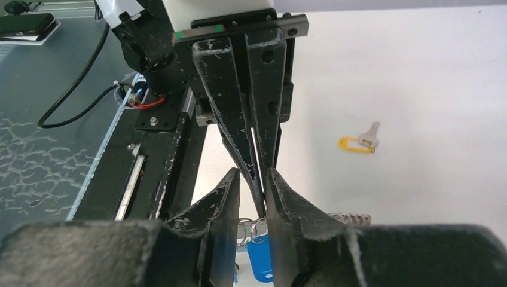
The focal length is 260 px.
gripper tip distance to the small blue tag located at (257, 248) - 2.4 inches
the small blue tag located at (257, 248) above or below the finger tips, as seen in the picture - below
